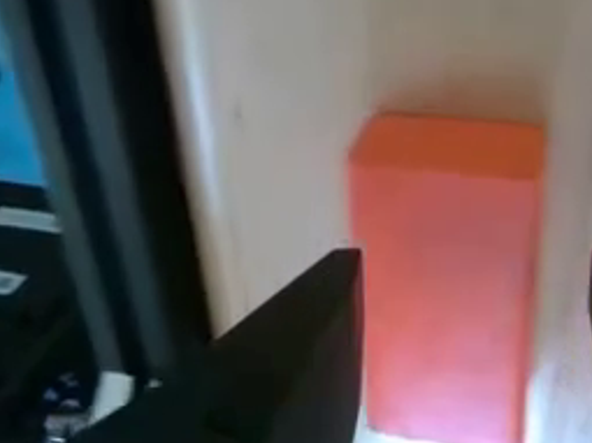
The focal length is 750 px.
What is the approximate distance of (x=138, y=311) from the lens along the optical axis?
0.558 ft

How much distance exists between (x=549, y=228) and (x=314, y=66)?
0.046 m

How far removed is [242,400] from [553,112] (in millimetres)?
67

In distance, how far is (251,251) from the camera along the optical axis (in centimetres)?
15.0

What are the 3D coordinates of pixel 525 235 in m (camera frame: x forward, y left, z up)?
(0.103, -0.032, -0.002)

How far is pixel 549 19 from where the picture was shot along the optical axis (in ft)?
0.324

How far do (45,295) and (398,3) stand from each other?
0.853 ft

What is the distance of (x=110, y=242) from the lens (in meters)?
0.162

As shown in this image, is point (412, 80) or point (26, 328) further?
point (26, 328)

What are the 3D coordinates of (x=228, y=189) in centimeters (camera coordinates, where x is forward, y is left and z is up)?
(14.3, 1.2, 0.6)

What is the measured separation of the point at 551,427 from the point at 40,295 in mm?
239

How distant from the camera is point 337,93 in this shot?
12.0 centimetres

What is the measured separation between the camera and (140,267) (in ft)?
0.525

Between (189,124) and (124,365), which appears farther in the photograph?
(124,365)

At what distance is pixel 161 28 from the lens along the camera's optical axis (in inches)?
5.04

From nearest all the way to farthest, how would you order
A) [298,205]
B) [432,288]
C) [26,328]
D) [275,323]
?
[275,323]
[432,288]
[298,205]
[26,328]

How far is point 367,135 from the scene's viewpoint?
0.113 metres

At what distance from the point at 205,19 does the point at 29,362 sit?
0.220m

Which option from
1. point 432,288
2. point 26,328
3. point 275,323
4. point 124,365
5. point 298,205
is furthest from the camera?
point 26,328

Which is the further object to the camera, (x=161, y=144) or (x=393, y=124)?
(x=161, y=144)

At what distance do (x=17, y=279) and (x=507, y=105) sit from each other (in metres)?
0.277

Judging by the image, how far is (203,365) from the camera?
0.073 meters

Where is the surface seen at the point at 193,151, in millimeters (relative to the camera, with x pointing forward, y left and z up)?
(142, 18, 13)
